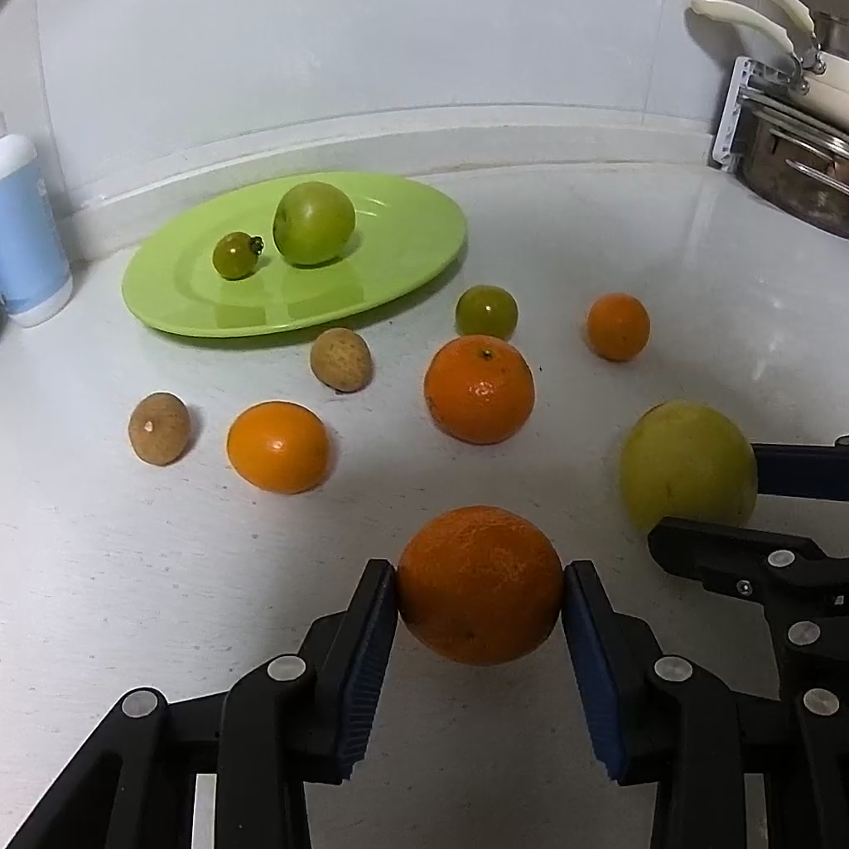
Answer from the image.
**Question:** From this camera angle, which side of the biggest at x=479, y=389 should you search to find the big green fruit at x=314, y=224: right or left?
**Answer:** left

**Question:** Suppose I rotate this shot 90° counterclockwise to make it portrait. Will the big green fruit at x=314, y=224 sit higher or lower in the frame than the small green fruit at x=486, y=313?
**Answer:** lower

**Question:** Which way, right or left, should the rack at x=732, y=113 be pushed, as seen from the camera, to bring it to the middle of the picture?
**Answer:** left

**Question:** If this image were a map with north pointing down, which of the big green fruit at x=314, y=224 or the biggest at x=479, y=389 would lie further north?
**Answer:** the biggest

